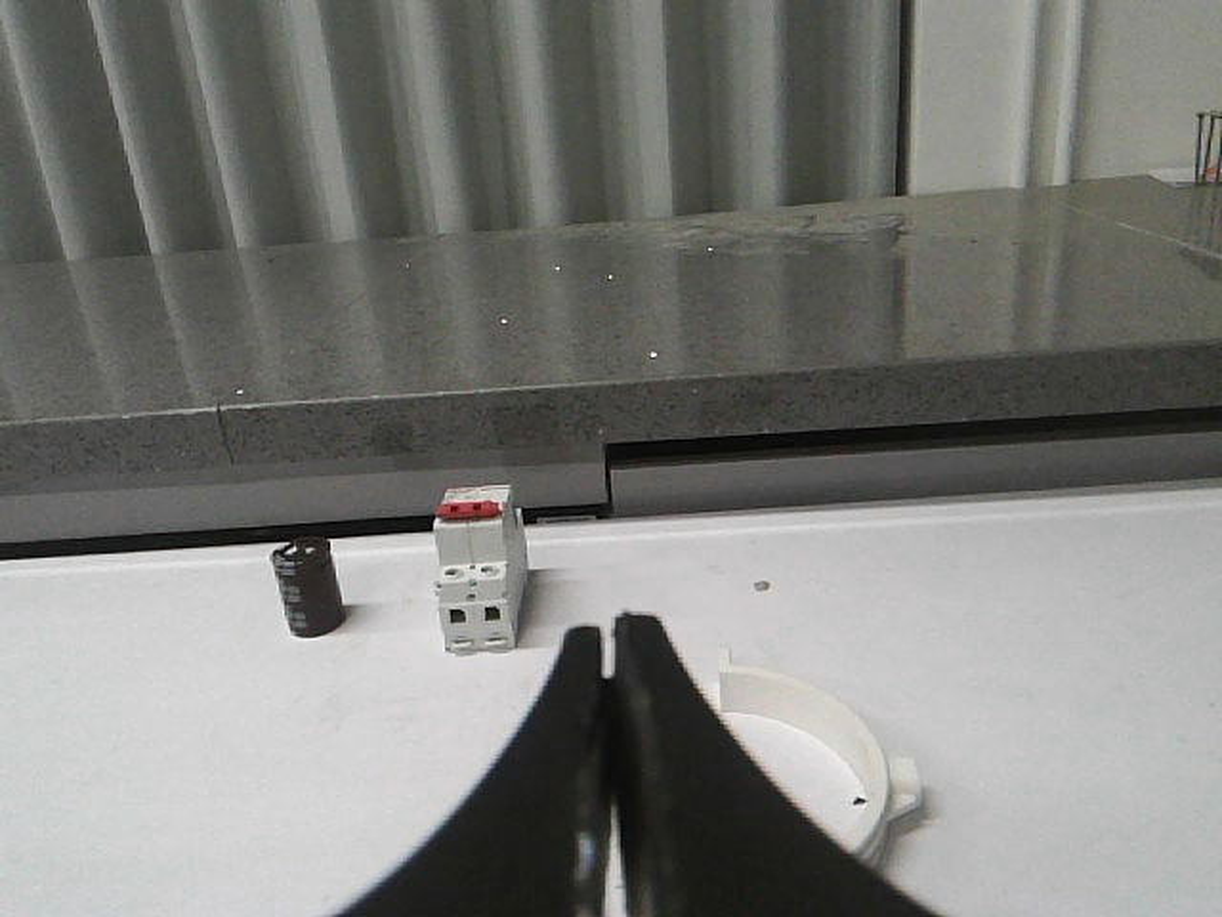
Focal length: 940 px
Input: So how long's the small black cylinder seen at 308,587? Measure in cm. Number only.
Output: 5.4
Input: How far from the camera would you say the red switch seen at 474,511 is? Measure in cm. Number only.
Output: 47.4
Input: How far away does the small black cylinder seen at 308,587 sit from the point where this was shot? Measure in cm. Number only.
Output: 49.8
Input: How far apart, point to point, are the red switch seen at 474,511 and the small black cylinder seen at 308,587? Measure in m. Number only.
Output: 0.103
